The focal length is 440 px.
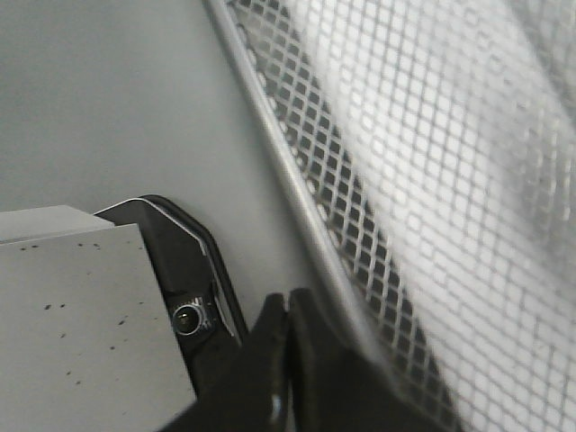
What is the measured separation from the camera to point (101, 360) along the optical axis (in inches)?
22.54

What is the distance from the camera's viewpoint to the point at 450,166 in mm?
191

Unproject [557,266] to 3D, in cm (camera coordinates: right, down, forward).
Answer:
(11.0, 2.5, 18.1)

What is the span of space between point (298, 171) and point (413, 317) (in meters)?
0.082

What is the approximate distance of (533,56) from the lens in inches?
7.68

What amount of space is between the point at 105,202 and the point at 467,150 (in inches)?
37.04

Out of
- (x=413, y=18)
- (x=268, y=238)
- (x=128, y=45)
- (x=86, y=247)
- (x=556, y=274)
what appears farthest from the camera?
(x=128, y=45)

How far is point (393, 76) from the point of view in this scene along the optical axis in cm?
19.9

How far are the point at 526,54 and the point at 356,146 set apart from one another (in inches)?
3.30

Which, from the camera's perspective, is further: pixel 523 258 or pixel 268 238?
pixel 268 238

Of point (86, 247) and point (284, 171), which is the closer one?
point (284, 171)

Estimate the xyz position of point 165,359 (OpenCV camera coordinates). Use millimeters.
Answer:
(-191, 245, 711)

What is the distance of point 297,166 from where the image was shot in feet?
0.658

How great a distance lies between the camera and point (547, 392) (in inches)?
6.85

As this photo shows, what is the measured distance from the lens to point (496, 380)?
0.176 m

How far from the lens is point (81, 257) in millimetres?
600

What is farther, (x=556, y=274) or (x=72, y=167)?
(x=72, y=167)

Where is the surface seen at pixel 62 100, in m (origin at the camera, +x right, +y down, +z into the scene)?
(-0.533, -0.252, 1.070)

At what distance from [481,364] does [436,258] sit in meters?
0.044

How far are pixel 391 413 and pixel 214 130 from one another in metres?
0.989

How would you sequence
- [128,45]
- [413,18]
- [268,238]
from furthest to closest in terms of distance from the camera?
1. [128,45]
2. [268,238]
3. [413,18]

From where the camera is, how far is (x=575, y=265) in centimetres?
18.0

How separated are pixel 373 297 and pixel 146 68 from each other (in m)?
0.992
